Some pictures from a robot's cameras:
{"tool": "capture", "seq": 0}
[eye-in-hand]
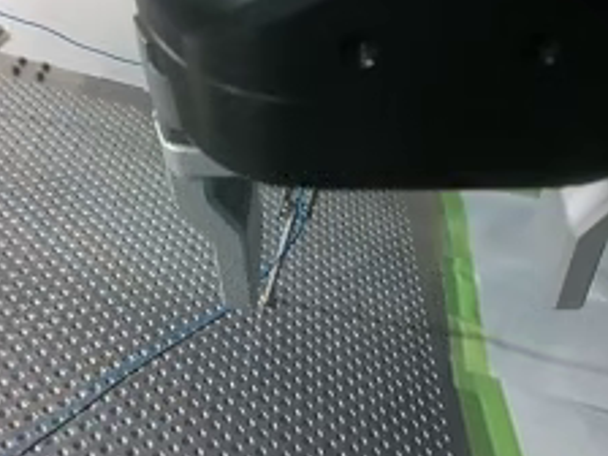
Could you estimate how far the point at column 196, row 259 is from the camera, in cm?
Roughly 85.6 centimetres from the viewpoint.
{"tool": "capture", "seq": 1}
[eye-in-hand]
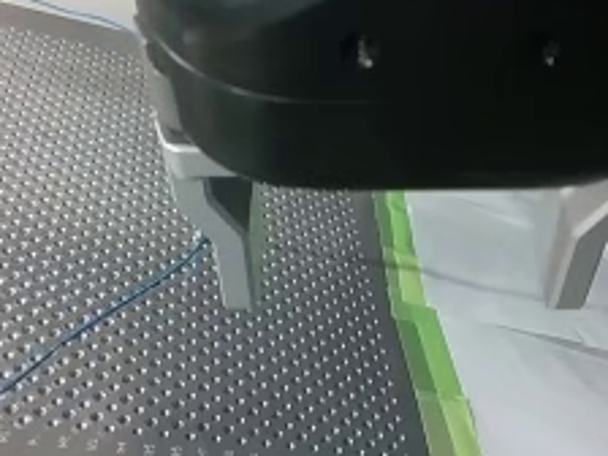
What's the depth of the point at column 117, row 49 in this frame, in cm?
It's 106.5 centimetres away.
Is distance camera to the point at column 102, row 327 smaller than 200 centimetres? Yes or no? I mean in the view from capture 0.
yes
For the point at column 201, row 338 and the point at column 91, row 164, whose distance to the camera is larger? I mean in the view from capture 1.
That would be the point at column 91, row 164.
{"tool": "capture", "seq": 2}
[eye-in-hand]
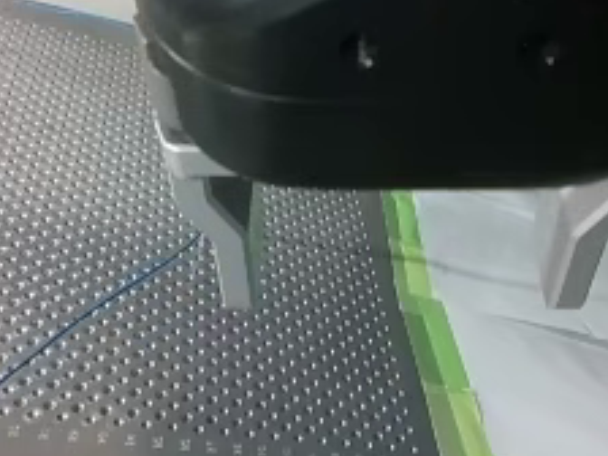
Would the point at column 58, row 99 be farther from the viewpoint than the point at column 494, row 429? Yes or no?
yes
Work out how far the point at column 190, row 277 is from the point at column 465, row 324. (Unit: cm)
roughly 28.0 centimetres
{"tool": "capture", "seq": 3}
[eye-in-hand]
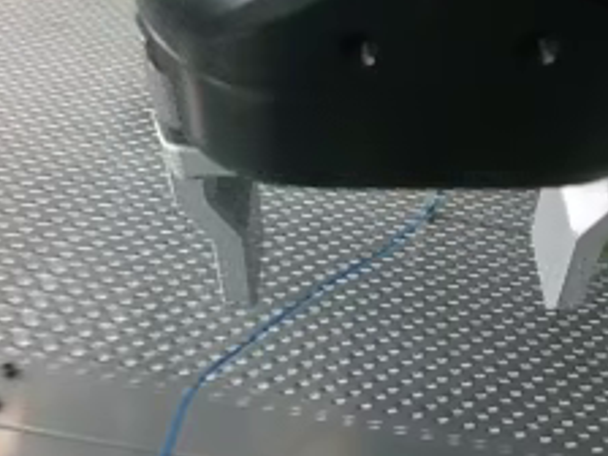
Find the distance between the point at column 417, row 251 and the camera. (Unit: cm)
It's roughly 76.5 centimetres from the lens.
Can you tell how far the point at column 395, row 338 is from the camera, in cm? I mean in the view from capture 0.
Roughly 83.4 centimetres from the viewpoint.
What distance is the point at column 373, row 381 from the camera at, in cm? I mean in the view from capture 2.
Somewhere near 72.4 centimetres.
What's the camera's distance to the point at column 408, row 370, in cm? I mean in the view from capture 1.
75.7 centimetres, roughly.
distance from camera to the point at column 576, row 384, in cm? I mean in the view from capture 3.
Roughly 66.6 centimetres.
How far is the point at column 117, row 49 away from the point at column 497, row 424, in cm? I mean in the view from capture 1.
That's roughly 66.2 centimetres.
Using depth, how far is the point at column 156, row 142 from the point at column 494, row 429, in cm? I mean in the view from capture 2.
47.1 centimetres or so.
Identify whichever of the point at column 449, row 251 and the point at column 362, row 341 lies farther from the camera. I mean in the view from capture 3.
It's the point at column 449, row 251.
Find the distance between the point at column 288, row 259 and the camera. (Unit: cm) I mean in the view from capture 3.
Depth: 73.2 centimetres.
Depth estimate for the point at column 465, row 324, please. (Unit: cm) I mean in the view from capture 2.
Around 82.7 centimetres.
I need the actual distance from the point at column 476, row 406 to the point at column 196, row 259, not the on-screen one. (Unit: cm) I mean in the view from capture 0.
About 31.8 centimetres apart.
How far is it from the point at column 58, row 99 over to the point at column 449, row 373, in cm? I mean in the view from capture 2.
Straight line: 51.7 centimetres.
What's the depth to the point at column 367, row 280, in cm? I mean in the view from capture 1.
Roughly 84.5 centimetres from the viewpoint.
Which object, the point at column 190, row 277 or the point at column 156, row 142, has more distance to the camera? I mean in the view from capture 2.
The point at column 156, row 142 is further.
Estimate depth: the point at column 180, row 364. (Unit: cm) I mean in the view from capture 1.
Approximately 68.2 centimetres.
